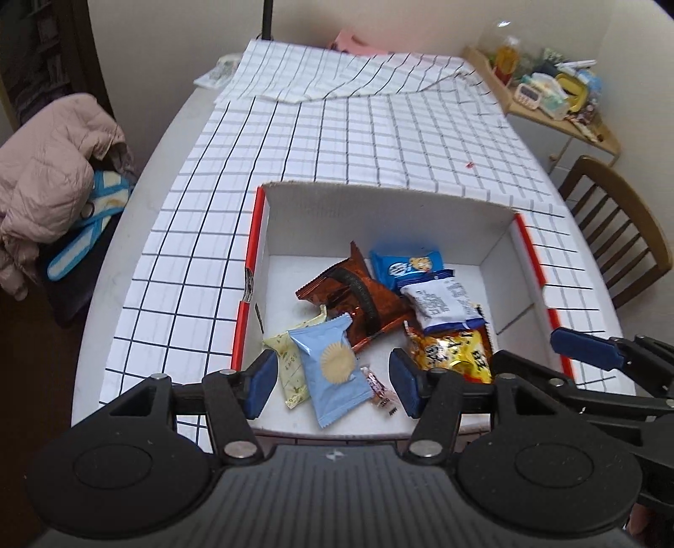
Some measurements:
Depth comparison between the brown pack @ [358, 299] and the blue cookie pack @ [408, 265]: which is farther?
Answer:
the blue cookie pack
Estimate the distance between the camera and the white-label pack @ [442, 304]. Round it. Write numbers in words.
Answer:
eleven inches
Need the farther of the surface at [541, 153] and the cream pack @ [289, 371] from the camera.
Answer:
the surface at [541, 153]
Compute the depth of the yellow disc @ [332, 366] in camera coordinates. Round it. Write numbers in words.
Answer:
ten inches
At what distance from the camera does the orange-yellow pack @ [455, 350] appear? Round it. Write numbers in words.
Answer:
ten inches
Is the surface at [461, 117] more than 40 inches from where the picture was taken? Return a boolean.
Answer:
false
